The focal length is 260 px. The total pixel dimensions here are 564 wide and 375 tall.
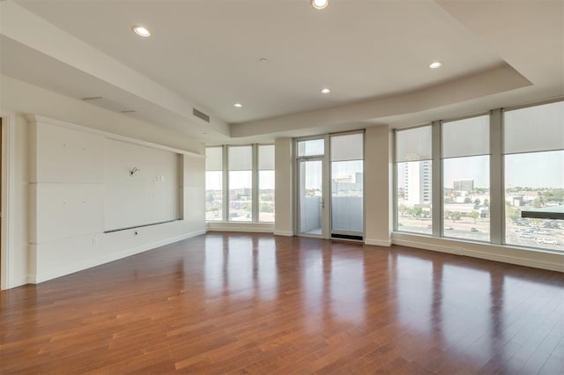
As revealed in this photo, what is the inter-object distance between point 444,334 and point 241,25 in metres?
3.84

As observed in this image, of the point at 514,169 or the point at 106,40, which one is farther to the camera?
the point at 514,169

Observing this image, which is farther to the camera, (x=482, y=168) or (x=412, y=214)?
(x=412, y=214)

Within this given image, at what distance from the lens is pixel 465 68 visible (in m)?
4.01

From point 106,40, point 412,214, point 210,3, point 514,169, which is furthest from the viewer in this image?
point 412,214

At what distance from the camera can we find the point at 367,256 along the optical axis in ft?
17.2

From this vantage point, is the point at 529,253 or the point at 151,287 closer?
the point at 151,287

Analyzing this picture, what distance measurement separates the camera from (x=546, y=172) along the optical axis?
4457 mm

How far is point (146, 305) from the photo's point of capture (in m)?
3.05

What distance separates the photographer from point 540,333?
2418 mm

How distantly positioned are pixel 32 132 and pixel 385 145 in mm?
6608

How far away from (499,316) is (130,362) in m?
3.58

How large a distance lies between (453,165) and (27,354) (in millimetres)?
7021

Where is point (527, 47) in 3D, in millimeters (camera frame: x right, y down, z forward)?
(2702, -1538, 2828)

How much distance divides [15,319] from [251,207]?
5.93m

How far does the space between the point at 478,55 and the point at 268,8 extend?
3083 mm

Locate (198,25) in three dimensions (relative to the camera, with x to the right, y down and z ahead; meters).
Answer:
(-0.95, -1.86, 2.94)

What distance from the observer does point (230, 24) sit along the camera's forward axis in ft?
9.61

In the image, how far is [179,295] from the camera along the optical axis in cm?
332

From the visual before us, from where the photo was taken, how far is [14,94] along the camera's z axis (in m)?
3.55

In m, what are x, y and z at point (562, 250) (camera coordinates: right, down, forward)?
(4.72, 1.06, 4.32)

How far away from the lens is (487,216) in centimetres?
514

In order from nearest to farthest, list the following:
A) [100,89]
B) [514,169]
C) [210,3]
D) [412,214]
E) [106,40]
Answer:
[210,3]
[106,40]
[100,89]
[514,169]
[412,214]
